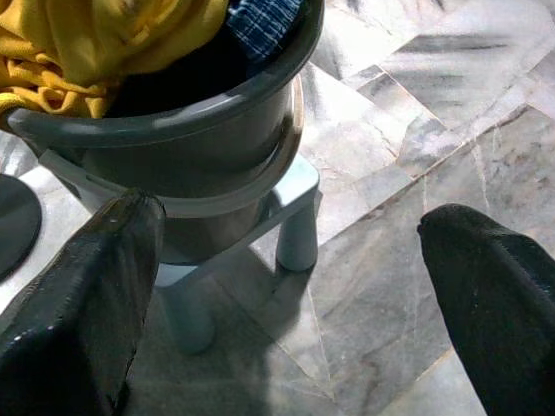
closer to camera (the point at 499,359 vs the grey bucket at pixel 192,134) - The point at 499,359.
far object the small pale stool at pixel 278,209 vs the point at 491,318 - The small pale stool at pixel 278,209.
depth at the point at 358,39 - 109 cm.
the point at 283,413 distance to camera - 64 cm.
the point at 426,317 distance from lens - 73 cm.
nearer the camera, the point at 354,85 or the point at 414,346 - The point at 414,346.
